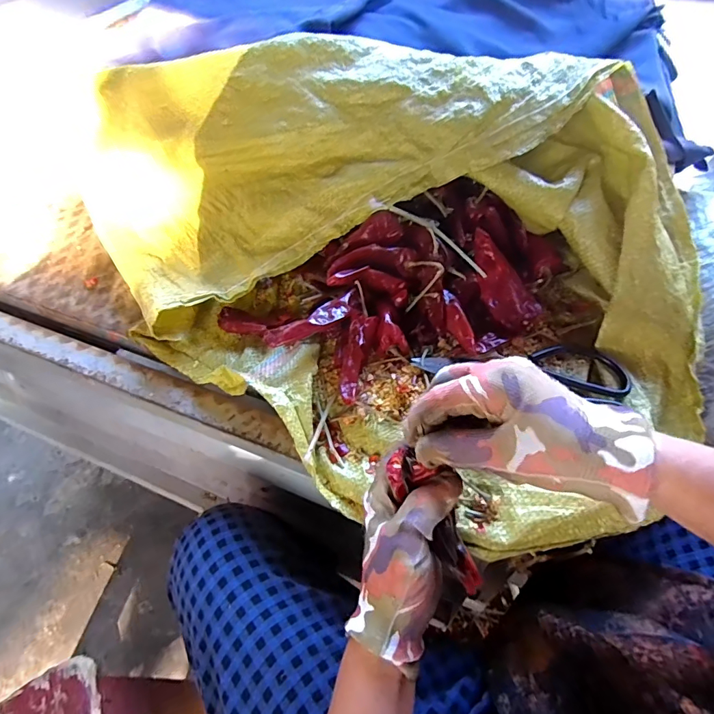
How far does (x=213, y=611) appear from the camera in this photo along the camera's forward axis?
0.36m

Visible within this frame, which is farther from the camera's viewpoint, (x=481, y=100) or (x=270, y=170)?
(x=270, y=170)

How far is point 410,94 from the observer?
398 millimetres

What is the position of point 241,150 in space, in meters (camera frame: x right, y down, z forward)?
(-0.119, -0.213, 0.447)

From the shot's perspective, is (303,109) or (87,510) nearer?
(303,109)

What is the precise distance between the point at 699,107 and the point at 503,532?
86.26 inches

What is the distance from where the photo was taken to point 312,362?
403 millimetres

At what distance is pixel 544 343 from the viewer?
428 millimetres

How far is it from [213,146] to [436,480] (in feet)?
1.32

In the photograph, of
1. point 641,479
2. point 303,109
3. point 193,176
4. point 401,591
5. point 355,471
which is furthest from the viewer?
point 193,176

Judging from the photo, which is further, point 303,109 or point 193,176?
point 193,176

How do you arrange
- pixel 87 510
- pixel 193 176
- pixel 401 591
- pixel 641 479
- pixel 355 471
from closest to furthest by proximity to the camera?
1. pixel 641 479
2. pixel 401 591
3. pixel 355 471
4. pixel 193 176
5. pixel 87 510

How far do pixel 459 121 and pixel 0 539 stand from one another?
121.5 centimetres

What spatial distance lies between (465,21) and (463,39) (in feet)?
0.15

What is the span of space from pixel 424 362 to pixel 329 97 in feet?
0.88

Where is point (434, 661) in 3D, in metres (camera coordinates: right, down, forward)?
(0.065, 0.257, 0.366)

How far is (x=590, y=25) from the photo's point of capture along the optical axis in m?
0.60

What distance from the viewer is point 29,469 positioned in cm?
105.7

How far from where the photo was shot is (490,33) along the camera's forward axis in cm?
55.8

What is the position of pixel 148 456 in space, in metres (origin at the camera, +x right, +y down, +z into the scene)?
(-0.303, 0.145, 0.631)

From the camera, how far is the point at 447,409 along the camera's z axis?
0.840 feet

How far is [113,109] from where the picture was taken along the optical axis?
19.76 inches

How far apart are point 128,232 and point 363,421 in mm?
376
